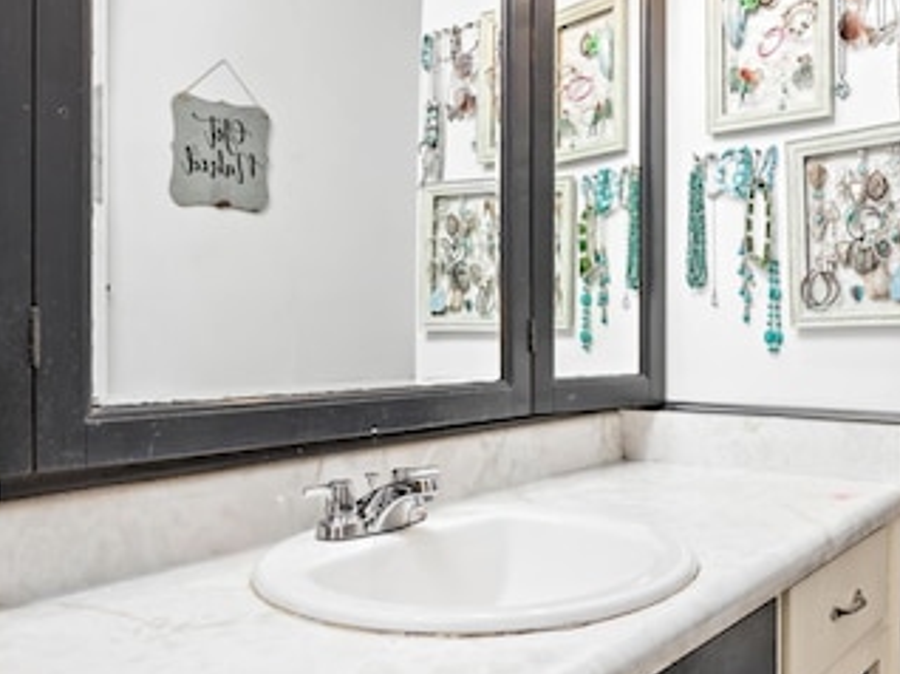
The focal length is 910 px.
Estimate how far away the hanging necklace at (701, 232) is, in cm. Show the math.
Opposite edges: (701, 155), (695, 291)
Real span ≈ 26.6 cm
Apparent span = sqrt((701 - 695)^2 + (291 - 155)^2) = 136 px
Depth = focal length * real span / apparent span = 910 * 26.6 / 136 = 178.0 cm
